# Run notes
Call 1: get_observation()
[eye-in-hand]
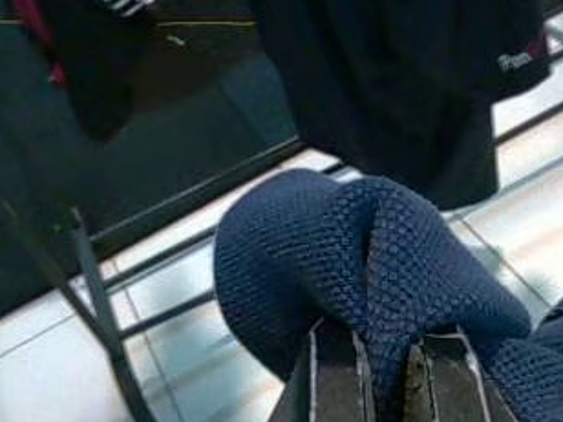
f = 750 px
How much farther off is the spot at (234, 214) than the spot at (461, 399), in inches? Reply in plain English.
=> The depth gap between the spot at (461, 399) and the farther spot at (234, 214) is 2 inches.
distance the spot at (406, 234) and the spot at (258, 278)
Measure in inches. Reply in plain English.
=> From the spot at (406, 234) to the spot at (258, 278) it is 1 inch.
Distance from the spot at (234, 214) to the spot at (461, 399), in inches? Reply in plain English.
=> Taking depth into account, the spot at (461, 399) and the spot at (234, 214) are 2 inches apart.
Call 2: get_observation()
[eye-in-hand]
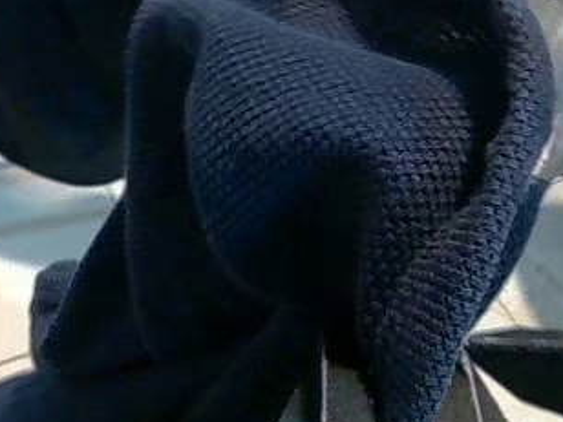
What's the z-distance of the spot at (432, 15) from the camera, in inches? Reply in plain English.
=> In this image, the depth of the spot at (432, 15) is roughly 4 inches.
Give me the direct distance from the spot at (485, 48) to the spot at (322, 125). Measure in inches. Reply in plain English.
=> The segment joining the spot at (485, 48) and the spot at (322, 125) has a length of 1 inch.
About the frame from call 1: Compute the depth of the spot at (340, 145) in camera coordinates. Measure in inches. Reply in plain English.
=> The distance from the camera to the spot at (340, 145) is 35 inches.
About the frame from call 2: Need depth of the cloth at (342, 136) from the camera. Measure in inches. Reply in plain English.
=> The distance between the lens and the cloth at (342, 136) is 3 inches.
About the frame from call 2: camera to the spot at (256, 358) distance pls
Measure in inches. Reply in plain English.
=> Seen from the camera, the spot at (256, 358) lies at a depth of 4 inches.
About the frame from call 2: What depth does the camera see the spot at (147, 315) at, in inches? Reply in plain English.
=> The estimated depth of the spot at (147, 315) from the camera is 5 inches.
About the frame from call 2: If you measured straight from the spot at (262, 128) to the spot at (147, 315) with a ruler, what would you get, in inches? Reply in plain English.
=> The distance separating the spot at (262, 128) and the spot at (147, 315) is roughly 2 inches.
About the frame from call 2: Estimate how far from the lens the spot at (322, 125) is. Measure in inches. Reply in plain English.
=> Looking through the camera, the spot at (322, 125) is about 3 inches away.
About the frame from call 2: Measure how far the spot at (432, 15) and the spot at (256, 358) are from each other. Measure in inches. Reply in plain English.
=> The estimated distance from the spot at (256, 358) to the spot at (432, 15) is 2 inches.
